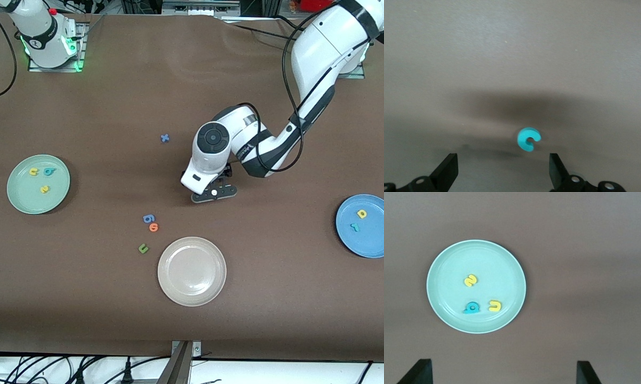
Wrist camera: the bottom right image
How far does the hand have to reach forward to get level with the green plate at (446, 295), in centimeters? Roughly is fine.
35 centimeters
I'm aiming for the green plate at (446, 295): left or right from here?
left
